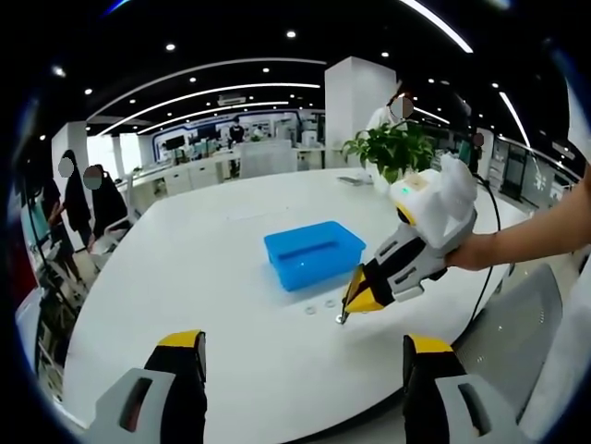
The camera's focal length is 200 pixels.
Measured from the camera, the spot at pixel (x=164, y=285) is 34 cm away.
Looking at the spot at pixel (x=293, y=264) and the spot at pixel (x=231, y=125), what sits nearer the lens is the spot at pixel (x=293, y=264).
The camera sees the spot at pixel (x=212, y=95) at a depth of 348 cm.
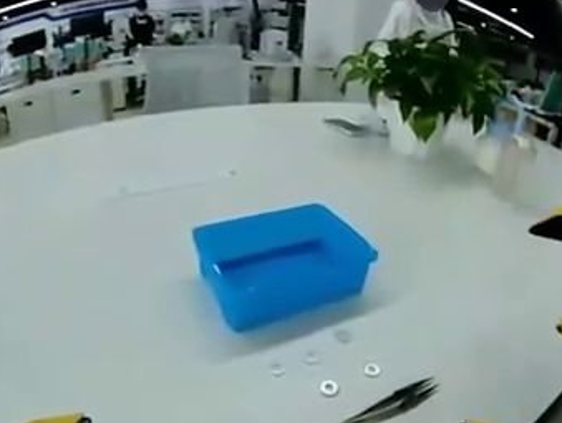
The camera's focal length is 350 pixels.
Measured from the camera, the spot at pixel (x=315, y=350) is 31 cm away.
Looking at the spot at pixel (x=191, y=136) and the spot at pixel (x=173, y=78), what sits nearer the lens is the spot at pixel (x=191, y=136).
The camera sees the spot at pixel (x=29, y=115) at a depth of 195 cm.
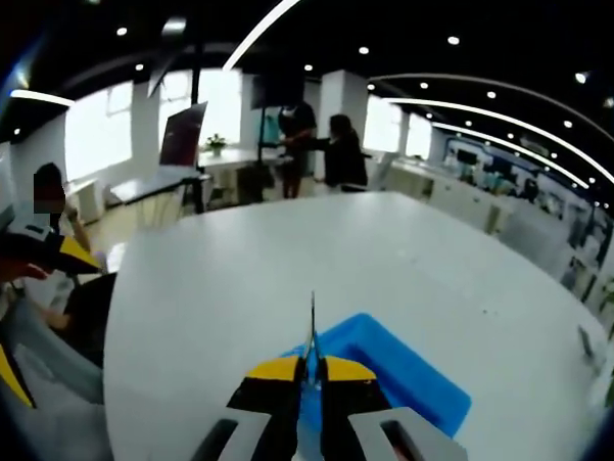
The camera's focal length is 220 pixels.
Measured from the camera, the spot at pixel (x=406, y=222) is 68 cm away.
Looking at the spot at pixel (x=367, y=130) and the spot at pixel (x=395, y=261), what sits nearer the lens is the spot at pixel (x=395, y=261).
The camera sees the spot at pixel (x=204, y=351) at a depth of 22 cm.
